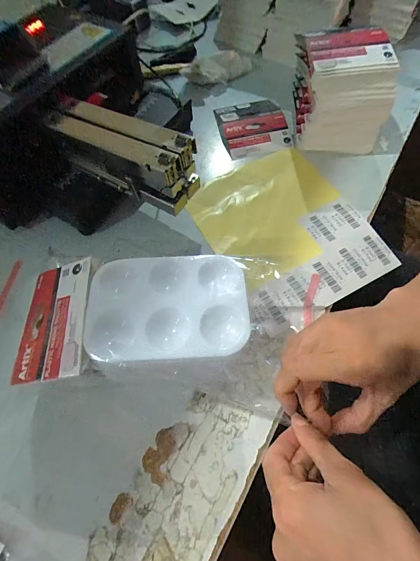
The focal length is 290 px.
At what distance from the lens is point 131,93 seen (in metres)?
0.454

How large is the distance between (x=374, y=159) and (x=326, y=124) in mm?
99

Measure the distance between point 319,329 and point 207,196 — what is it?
0.869 feet

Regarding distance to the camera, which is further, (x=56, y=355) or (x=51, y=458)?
(x=51, y=458)

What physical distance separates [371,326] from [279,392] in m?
0.081

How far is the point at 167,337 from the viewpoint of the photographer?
216mm

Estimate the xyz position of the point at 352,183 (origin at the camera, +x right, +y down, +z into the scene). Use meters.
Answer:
(0.230, -0.156, 0.469)

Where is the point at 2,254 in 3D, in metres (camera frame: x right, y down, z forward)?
(-0.271, -0.034, 0.382)

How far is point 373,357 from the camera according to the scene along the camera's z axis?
189 millimetres

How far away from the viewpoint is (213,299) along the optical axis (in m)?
0.230

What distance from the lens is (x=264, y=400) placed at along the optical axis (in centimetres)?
29.6

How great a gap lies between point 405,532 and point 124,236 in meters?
0.376

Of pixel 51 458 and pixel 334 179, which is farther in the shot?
pixel 334 179

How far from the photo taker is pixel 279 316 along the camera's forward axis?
0.334 m

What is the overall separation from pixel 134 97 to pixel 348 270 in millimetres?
412

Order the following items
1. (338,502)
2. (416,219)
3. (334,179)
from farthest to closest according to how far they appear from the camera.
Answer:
(416,219), (334,179), (338,502)

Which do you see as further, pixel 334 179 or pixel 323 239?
pixel 334 179

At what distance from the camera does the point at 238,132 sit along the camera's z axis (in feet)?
1.490

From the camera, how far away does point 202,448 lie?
0.278m

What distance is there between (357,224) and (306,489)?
32.1 cm

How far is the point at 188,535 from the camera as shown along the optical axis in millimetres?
250

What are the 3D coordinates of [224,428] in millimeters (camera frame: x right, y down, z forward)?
(15, 145, 286)

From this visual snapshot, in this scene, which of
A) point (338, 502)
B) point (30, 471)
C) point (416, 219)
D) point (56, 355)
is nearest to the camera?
point (338, 502)
